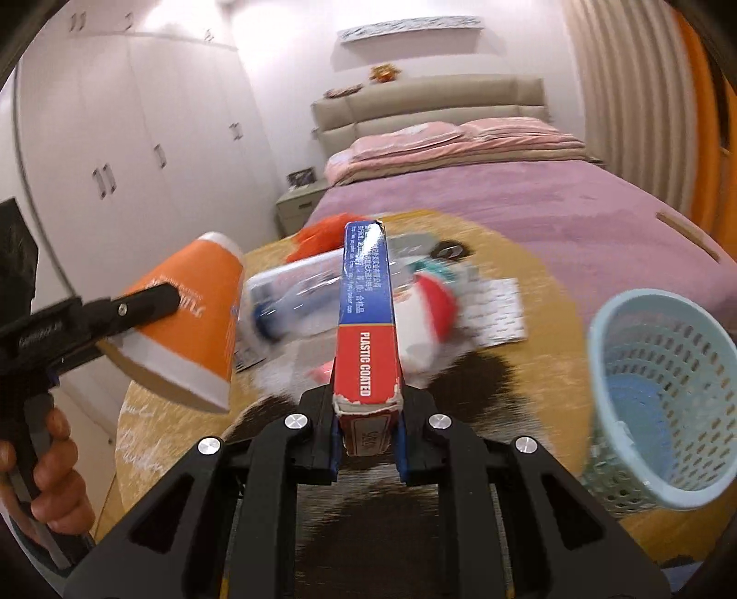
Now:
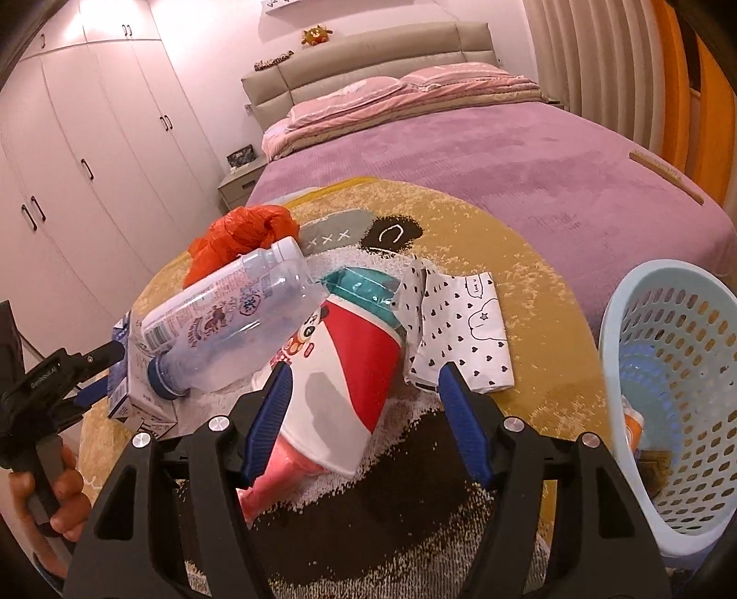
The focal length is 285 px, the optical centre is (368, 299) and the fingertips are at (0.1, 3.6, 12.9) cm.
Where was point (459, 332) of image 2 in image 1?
[491, 308]
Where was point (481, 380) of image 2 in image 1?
[505, 333]
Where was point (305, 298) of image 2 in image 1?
[399, 274]
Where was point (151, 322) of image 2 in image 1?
[258, 282]
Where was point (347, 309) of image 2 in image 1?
[430, 278]
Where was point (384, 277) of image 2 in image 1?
[450, 268]
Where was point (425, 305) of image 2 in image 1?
[473, 289]
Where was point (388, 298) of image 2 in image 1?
[452, 279]
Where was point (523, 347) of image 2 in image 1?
[533, 321]
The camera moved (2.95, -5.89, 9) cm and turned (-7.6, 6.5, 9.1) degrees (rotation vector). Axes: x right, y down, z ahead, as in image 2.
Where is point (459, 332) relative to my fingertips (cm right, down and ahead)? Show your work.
Match in image 1: (491, 308)
Lens distortion: small
Corrected for the turn = (491, 308) rotated by (7.6, -6.5, -9.1) degrees = (452, 254)
Disparity in y = 254 − 332 = -78 px
Pixels from centre = 254 − 299 = -45 px
Depth = (focal length × move down − pixels from centre × move ahead) ÷ disparity = (285 × (-5.89) − (-45) × 9) ÷ (-78) = (-1678.65 − (-405)) ÷ (-78) = -1273.65 ÷ (-78) = 16.3 cm
Right of the camera ≈ 5.5 cm
Down from the camera ≈ 2.0 cm
Offset = (right, down, depth) − fingertips = (5.5, 2.0, 16.3) − (0.1, 3.6, 12.9) = (5.4, -1.6, 3.4) cm
If I closed now, would that point be between the fingertips? no
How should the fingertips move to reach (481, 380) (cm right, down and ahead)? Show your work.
Match in image 1: (505, 333)
Lens distortion: small
Corrected for the turn = (505, 333) rotated by (7.6, -6.5, -9.1) degrees = (467, 276)
Disparity in y = 276 − 380 = -104 px
Pixels from centre = 276 − 299 = -23 px
Depth = (focal length × move down − pixels from centre × move ahead) ÷ disparity = (285 × (-5.89) − (-23) × 9) ÷ (-104) = (-1678.65 − (-207)) ÷ (-104) = -1471.65 ÷ (-104) = 14.2 cm
Right of the camera ≈ 6.1 cm
Down from the camera ≈ 4.4 cm
Offset = (right, down, depth) − fingertips = (6.1, 4.4, 14.2) − (0.1, 3.6, 12.9) = (6.0, 0.8, 1.3) cm
If I closed now, would that point be between the fingertips? no
